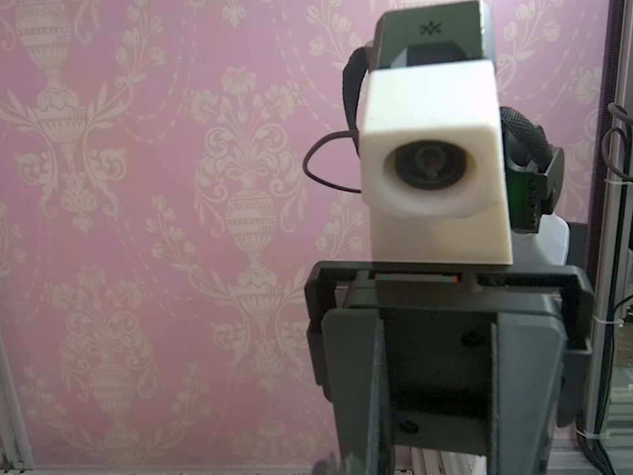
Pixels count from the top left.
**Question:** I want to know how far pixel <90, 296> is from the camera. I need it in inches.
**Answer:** 30.3 inches

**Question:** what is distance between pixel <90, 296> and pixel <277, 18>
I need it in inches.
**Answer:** 20.6 inches

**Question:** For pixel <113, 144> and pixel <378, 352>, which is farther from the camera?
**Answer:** Pixel <113, 144>

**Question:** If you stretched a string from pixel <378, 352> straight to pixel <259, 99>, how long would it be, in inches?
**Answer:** 22.4 inches

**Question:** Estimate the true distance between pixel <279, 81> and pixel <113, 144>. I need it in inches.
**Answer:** 10.8 inches

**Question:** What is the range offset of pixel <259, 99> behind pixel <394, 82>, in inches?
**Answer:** 21.3 inches

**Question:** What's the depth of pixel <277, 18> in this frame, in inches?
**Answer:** 24.4 inches

